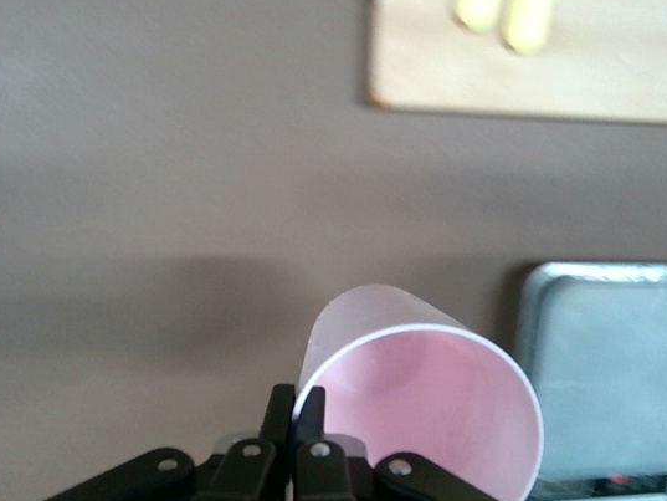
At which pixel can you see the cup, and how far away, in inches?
(x=424, y=394), 8 in
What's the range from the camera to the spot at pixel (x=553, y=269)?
13 in
